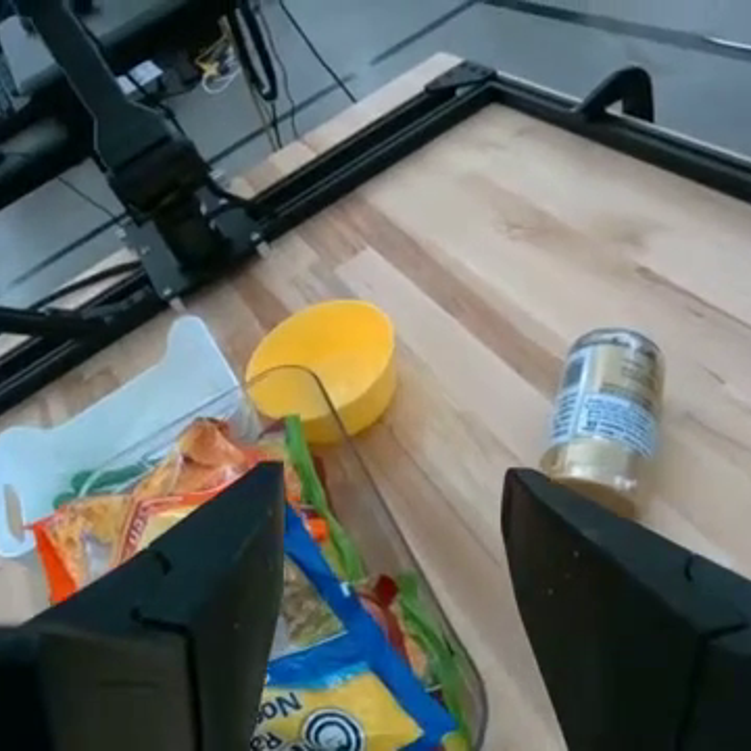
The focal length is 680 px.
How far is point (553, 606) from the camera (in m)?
0.086
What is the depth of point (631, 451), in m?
0.360
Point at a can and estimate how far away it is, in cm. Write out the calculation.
Position in the image: (599, 409)
Edge pixels: (558, 395), (657, 420)
Apparent size = √((657 − 558)² + (420 − 395)²) = 102 px
Physical size ≈ 5.5 cm
Distance = focal length × physical size ÷ apparent size = 680 × 5.5 ÷ 102 = 36.7 cm
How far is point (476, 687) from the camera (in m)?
0.358
